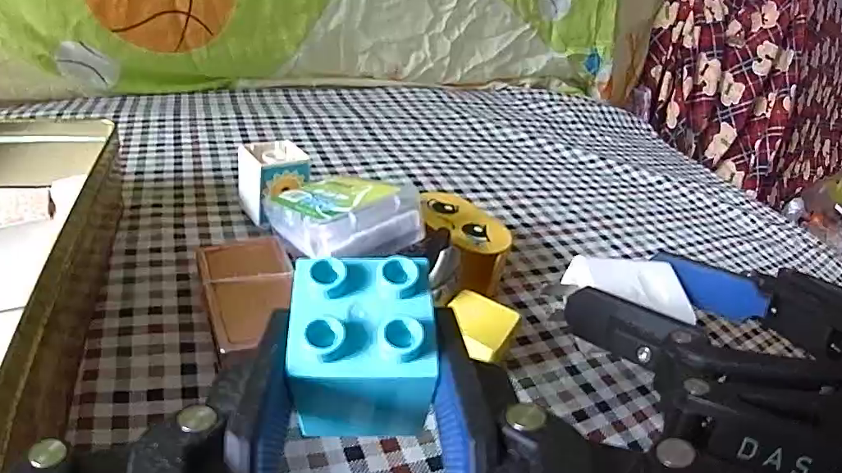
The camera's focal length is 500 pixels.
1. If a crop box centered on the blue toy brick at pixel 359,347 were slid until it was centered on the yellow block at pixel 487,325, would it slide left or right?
right
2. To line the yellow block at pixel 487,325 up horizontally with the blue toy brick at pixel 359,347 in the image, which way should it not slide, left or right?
right
